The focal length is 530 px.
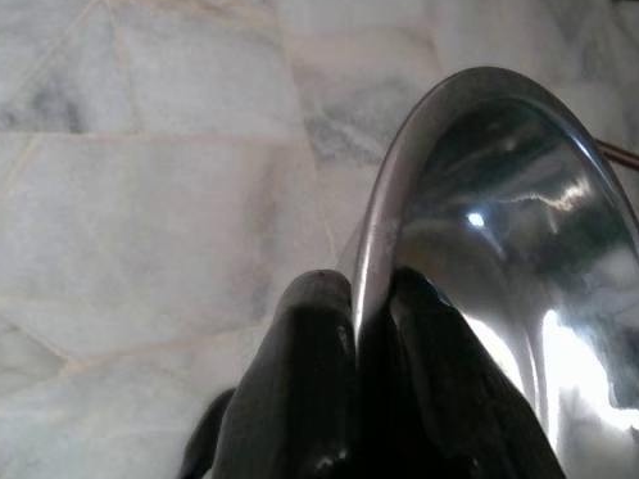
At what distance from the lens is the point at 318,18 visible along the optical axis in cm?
83.2

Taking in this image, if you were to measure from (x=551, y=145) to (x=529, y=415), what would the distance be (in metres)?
0.12

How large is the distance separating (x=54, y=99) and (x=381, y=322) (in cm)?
73.2

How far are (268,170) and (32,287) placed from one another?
33.4cm

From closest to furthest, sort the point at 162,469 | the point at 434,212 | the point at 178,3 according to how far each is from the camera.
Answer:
the point at 434,212 < the point at 162,469 < the point at 178,3

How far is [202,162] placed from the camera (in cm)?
71.2

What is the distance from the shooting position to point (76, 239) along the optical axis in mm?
648

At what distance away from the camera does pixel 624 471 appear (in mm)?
169

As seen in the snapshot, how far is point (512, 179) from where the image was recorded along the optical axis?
16.3cm

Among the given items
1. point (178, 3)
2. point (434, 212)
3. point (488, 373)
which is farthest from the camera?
point (178, 3)

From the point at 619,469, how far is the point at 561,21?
0.96 metres

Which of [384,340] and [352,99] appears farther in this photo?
[352,99]

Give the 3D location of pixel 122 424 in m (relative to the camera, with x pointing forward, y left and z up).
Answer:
(0.609, 0.233, -0.219)

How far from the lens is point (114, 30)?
0.73 meters

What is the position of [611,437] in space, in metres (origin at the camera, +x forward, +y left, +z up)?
(0.173, -0.099, -0.067)

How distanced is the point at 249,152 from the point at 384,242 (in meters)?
0.67

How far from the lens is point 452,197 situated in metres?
0.16

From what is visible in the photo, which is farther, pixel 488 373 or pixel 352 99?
pixel 352 99

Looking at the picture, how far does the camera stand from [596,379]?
178 millimetres

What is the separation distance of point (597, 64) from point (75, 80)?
865mm

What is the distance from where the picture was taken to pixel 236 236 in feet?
2.29

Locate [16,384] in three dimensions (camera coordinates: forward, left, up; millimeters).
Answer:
(593, 350, -168)

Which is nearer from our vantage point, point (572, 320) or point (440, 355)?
point (440, 355)
